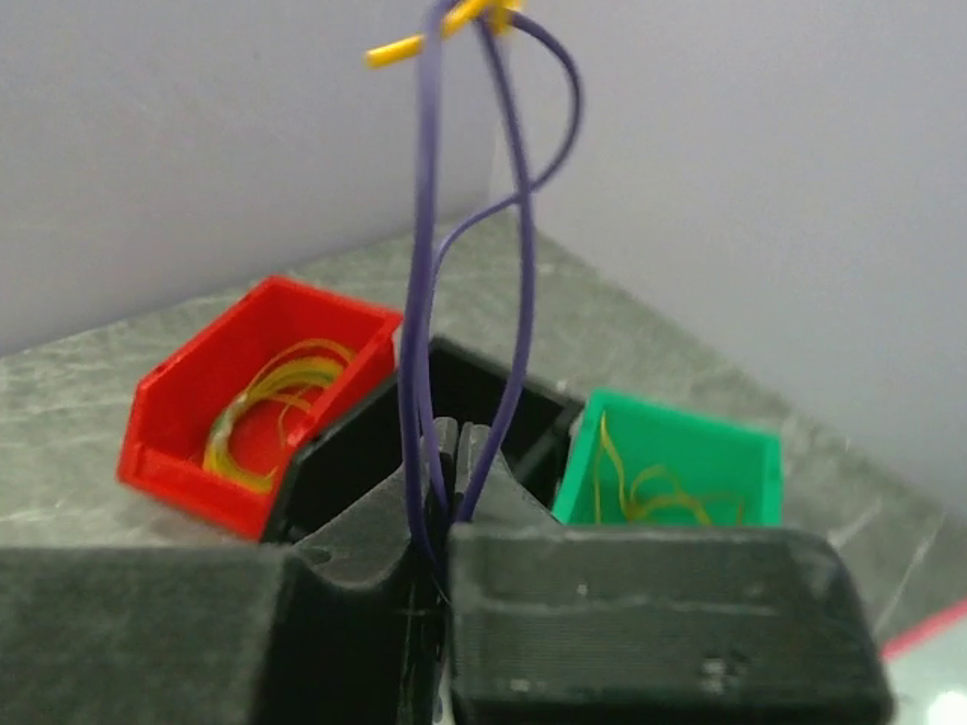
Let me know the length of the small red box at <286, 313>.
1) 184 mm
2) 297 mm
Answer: 1) 184 mm
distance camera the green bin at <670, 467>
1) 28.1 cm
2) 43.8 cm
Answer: 2) 43.8 cm
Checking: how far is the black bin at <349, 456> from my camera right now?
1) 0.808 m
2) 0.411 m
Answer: 2) 0.411 m
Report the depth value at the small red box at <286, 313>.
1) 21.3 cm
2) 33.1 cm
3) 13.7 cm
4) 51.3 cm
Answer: 4) 51.3 cm
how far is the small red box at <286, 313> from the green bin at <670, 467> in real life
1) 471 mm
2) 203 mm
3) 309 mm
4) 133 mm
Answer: 3) 309 mm
